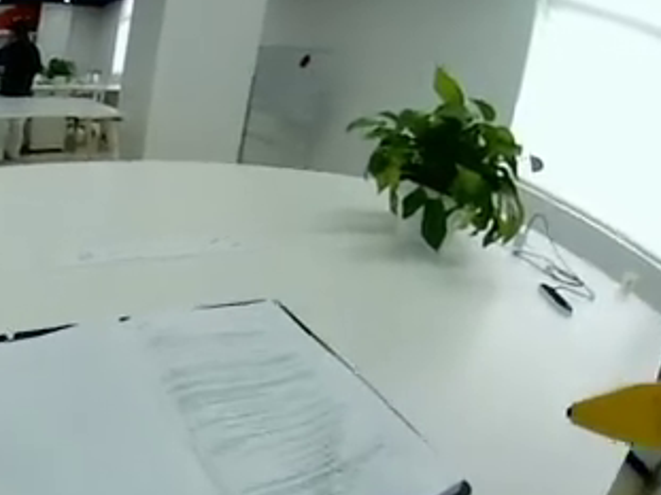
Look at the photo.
Does the point at 198,283 appear closer to the camera than the point at 555,281 in this picture? Format: JSON

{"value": true}

farther from camera: the point at 298,241 or the point at 239,194? Format: JSON

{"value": "point at 239,194"}

Camera-to-point at 30,120 range, in centimetres? Format: JSON

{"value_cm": 383.1}

The point at 141,141 is how far from the camera, in centimetres? Format: JSON

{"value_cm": 269.5}

